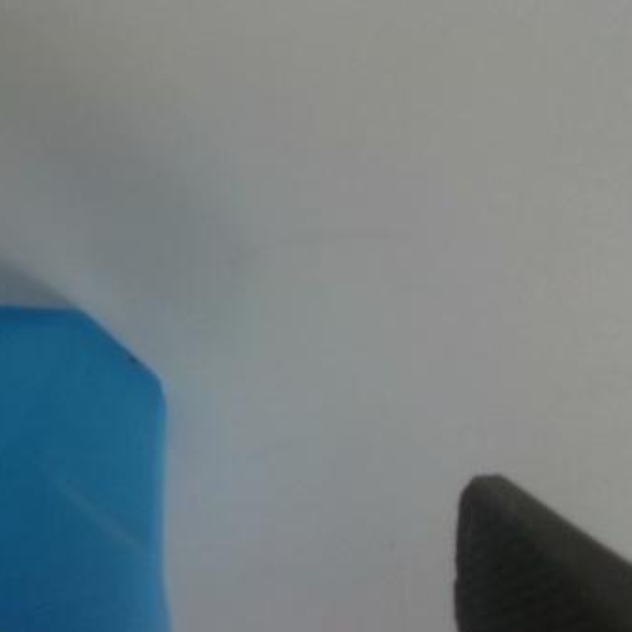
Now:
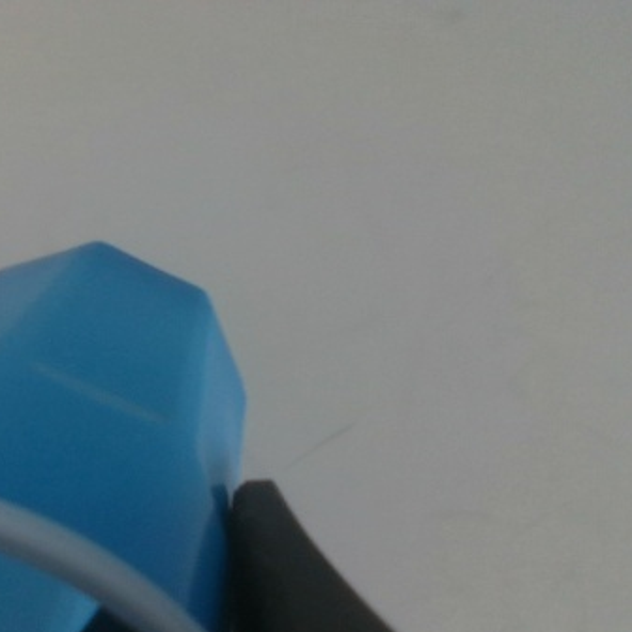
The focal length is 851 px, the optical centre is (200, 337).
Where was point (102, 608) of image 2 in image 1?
on the gripper
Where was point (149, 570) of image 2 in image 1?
on the gripper
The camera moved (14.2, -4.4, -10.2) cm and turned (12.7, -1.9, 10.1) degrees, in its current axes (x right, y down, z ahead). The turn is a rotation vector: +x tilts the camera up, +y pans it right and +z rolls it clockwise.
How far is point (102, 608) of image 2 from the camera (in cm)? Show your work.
Match in image 1: it moves with the camera, so can't triangulate
Estimated depth ≈ 8.6 cm
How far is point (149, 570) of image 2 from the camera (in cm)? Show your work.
Match in image 1: it moves with the camera, so can't triangulate
Estimated depth ≈ 9.3 cm
